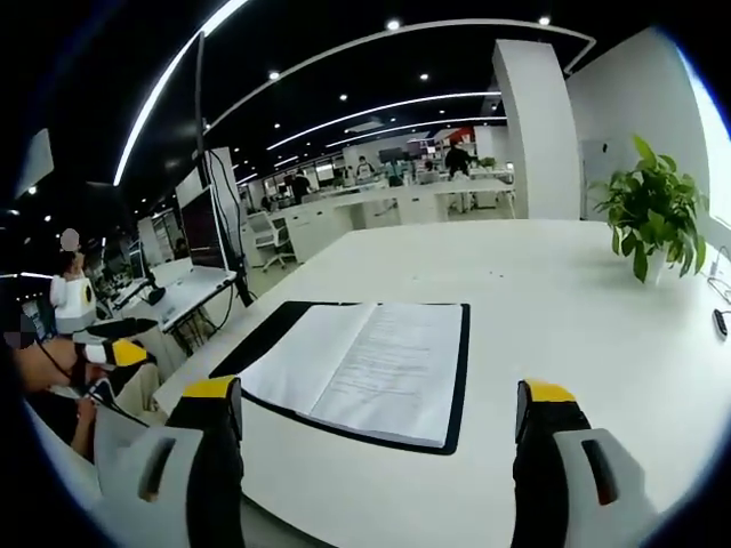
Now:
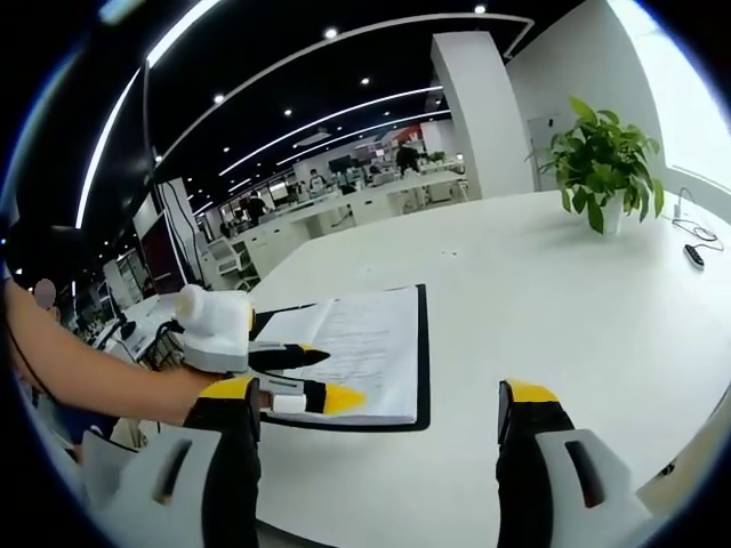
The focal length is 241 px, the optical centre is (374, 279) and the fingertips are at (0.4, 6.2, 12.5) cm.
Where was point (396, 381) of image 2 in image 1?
[432, 403]
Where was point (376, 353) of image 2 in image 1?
[415, 370]
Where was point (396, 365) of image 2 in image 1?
[434, 388]
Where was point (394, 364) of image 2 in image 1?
[432, 386]
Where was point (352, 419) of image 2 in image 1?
[382, 434]
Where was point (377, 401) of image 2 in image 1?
[411, 421]
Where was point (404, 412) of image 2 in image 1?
[435, 436]
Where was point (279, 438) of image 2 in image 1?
[304, 440]
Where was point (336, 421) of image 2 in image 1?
[366, 433]
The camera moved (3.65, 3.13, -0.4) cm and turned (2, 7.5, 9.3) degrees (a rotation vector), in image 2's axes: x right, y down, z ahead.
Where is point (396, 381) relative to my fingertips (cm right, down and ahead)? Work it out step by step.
Same point in image 1: (432, 403)
Lens distortion: too large to triangulate
Estimated depth ≈ 27.9 cm
Right of the camera ≈ 2.6 cm
Down from the camera ≈ 12.6 cm
From the fingertips = (right, down, depth) - fingertips = (2.6, 12.6, 27.9) - (0.4, 6.2, 12.5) = (2.2, 6.4, 15.4) cm
Is that point where the fingertips would close? no
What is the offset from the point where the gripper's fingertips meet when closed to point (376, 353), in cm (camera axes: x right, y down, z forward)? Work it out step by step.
Same point in image 1: (415, 370)
Lens distortion: too large to triangulate
Estimated depth ≈ 34.2 cm
Right of the camera ≈ 0.2 cm
Down from the camera ≈ 10.8 cm
From the fingertips = (right, down, depth) - fingertips = (0.2, 10.8, 34.2) - (0.4, 6.2, 12.5) = (-0.2, 4.6, 21.7) cm
Is that point where the fingertips would close? no
